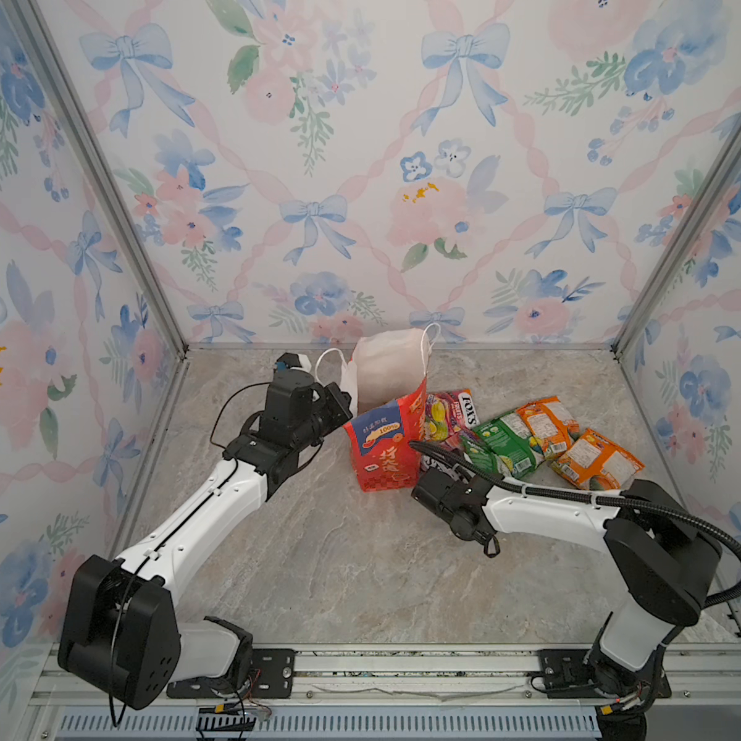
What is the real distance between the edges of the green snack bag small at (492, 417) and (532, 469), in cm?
14.2
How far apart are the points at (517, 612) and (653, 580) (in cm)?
40.9
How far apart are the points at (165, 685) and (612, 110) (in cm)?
109.2
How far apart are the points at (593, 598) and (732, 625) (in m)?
0.241
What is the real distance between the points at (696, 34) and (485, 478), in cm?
79.9
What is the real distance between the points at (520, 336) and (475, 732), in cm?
90.4
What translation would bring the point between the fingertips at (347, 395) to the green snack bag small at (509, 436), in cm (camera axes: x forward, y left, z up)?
19.2, -34.7, -9.1
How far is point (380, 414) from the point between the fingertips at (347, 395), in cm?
8.0
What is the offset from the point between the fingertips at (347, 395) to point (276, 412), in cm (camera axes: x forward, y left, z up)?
-21.3, 8.2, -2.2
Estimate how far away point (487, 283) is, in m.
1.122
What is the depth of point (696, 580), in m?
0.466
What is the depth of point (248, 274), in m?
1.099
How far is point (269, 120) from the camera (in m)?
0.847
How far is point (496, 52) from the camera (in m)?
0.772
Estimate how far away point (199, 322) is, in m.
1.212
